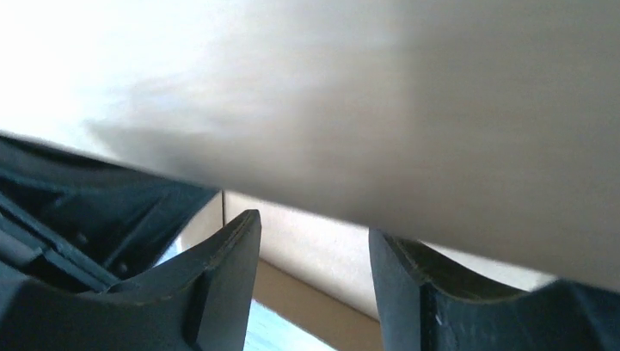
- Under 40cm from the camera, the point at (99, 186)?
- Yes.
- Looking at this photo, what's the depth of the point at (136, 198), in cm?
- 19cm.
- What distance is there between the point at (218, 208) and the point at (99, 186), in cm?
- 9cm.
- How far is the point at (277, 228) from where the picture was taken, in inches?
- 9in.
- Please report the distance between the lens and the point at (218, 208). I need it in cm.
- 25cm.
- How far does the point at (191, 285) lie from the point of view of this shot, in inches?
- 3in.
